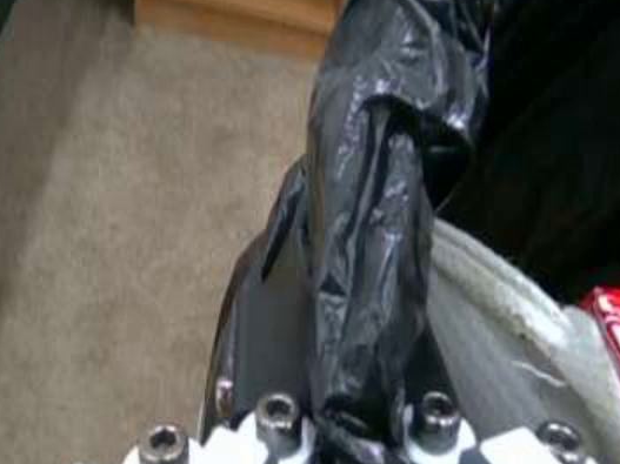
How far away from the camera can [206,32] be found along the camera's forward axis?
109.5cm

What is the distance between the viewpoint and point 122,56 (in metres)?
0.998

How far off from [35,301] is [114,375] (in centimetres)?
12.8

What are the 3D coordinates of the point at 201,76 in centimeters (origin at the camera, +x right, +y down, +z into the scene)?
(-19.7, -20.7, 102.6)

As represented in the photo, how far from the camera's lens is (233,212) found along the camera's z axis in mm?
866

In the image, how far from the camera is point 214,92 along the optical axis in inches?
39.82

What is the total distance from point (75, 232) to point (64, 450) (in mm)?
249

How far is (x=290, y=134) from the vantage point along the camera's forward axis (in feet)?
3.282

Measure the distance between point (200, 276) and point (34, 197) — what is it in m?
0.247

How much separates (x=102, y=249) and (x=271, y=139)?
1.102 ft

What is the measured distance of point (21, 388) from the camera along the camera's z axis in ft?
2.045

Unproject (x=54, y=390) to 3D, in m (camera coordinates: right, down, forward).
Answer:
(-0.296, 0.137, 0.633)

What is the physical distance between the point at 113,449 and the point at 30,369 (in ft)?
0.414

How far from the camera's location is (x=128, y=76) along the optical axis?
0.974 metres

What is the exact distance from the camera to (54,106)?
886mm

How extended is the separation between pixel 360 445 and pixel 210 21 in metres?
1.060

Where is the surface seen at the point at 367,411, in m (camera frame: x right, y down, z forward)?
(0.009, 0.022, 0.094)

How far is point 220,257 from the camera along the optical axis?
2.655ft
